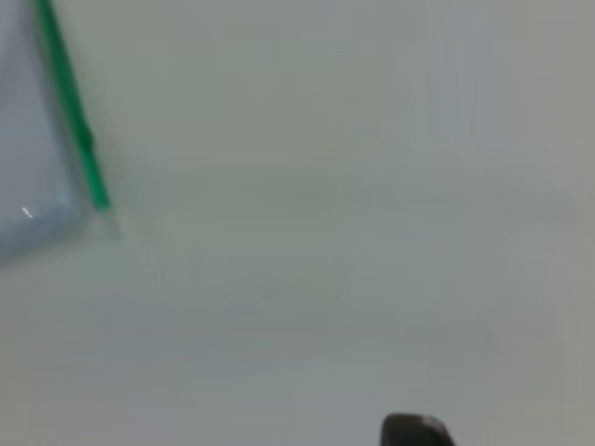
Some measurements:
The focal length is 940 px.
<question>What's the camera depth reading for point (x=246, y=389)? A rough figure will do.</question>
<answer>51 centimeters</answer>
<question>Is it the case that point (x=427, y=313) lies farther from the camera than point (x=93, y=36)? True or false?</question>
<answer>false</answer>
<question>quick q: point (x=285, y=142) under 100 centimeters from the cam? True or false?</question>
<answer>true</answer>
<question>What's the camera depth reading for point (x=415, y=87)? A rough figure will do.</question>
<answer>59 centimeters</answer>
